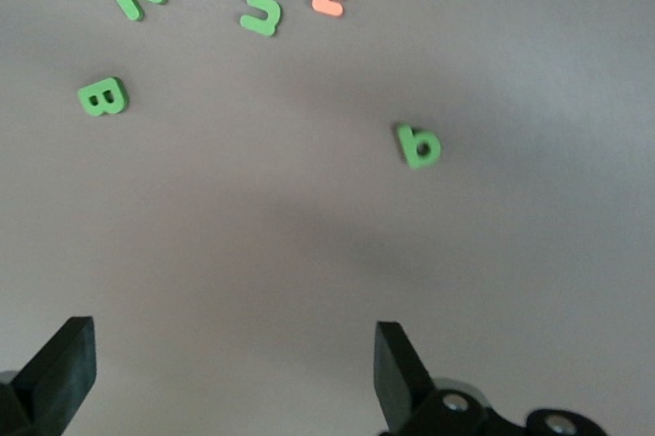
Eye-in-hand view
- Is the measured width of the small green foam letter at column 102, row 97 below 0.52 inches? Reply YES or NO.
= NO.
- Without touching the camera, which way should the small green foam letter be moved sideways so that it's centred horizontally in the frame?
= right
